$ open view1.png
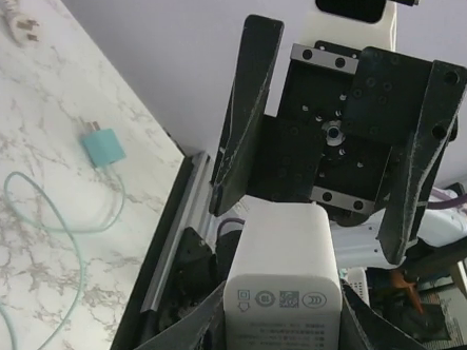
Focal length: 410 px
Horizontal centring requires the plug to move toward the right.
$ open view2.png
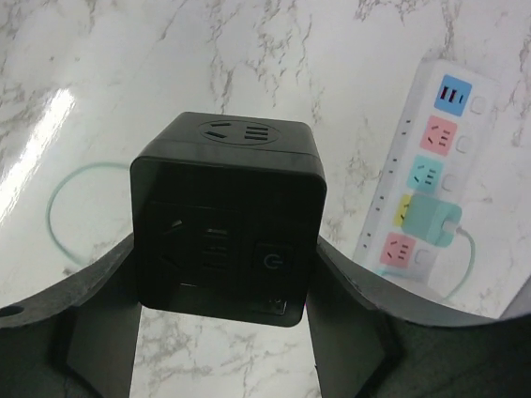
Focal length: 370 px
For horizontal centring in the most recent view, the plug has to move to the left.
